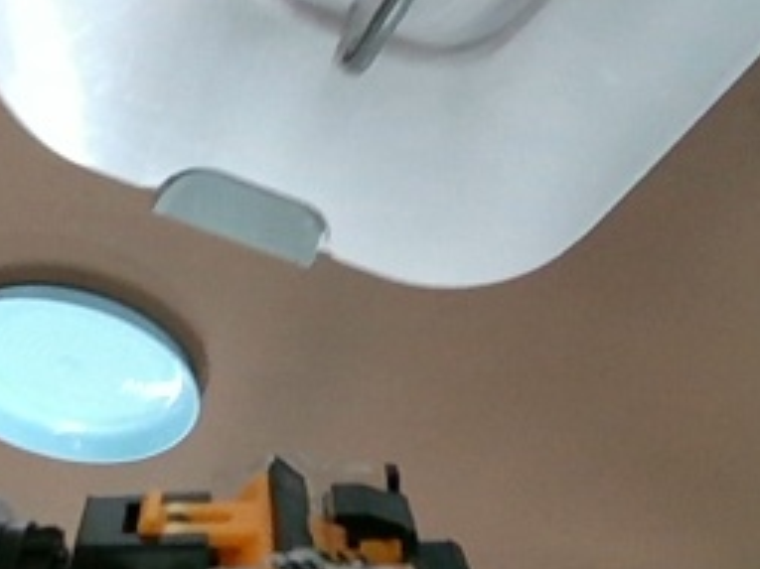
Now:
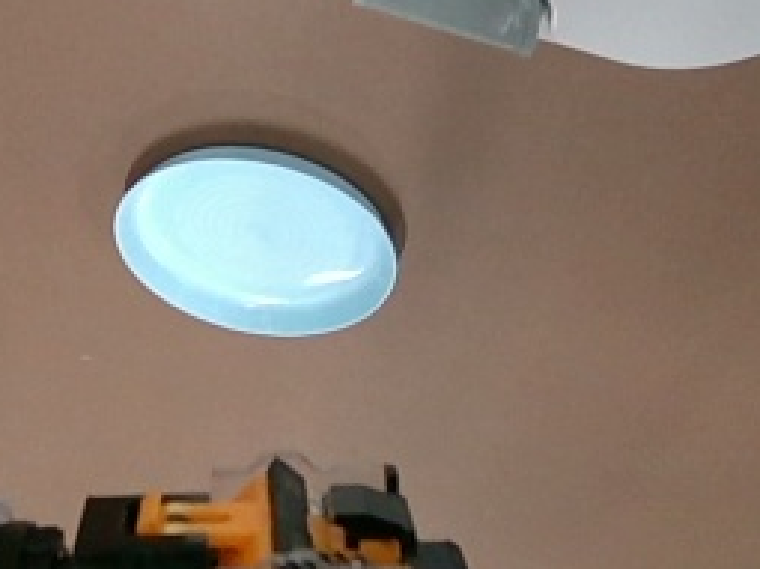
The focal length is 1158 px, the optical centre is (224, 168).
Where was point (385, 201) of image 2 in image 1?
[191, 344]
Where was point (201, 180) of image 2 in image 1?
[15, 315]
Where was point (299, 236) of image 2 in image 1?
[108, 372]
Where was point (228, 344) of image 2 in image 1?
[34, 465]
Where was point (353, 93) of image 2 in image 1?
[164, 247]
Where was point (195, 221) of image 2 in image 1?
[8, 352]
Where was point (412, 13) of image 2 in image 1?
[207, 224]
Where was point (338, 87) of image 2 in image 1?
[150, 241]
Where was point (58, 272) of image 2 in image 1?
out of view
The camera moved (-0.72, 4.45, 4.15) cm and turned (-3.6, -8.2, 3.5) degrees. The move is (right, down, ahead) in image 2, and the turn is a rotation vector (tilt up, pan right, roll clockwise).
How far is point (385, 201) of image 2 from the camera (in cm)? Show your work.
Same point in image 1: (191, 344)
Lens distortion: small
Corrected for the turn = (191, 344) rotated by (3.6, 8.2, -3.5) degrees = (366, 268)
Shift in y = 268 - 201 = 67 px
Pixels from centre = 268 - 168 = 100 px
Depth = (focal length * move down - pixels from centre * move ahead) / shift = (1158 * 4.45 - 100 * 4.15) / 67 = (5153.1 - 415) / 67 = 4738.1 / 67 = 70.7 cm
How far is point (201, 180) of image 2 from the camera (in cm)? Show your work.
Same point in image 1: (15, 315)
Lens distortion: small
Corrected for the turn = (15, 315) rotated by (3.6, 8.2, -3.5) degrees = (191, 247)
Shift in y = 247 - 180 = 67 px
Pixels from centre = 247 - 168 = 79 px
Depth = (focal length * move down - pixels from centre * move ahead) / shift = (1158 * 4.45 - 79 * 4.15) / 67 = (5153.1 - 327.85) / 67 = 4825.25 / 67 = 72.0 cm
